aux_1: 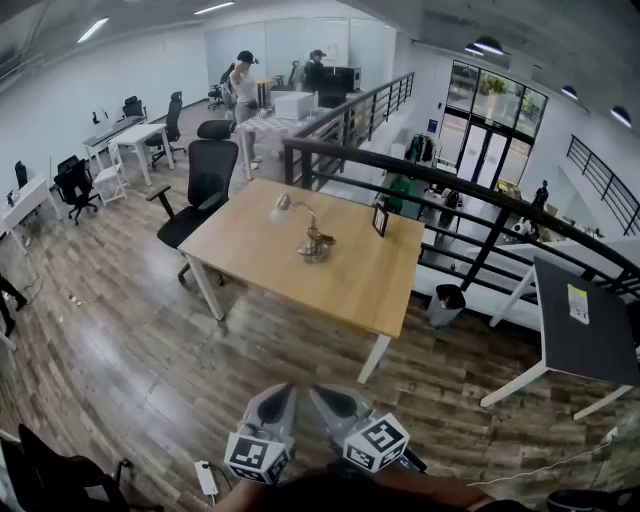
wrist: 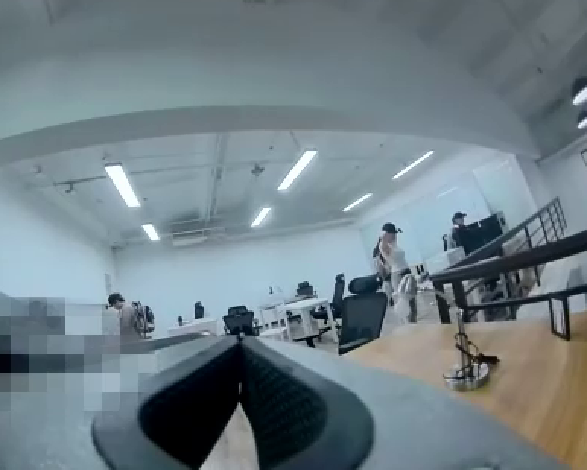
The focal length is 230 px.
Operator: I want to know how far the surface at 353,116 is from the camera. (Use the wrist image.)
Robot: 1.43 meters
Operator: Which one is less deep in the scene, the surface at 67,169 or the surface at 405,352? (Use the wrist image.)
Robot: The surface at 405,352
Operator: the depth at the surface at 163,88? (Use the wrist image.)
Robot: 0.90 meters
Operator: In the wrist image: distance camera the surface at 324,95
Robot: 1.30 meters
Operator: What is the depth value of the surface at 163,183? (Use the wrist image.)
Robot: 3.45 meters
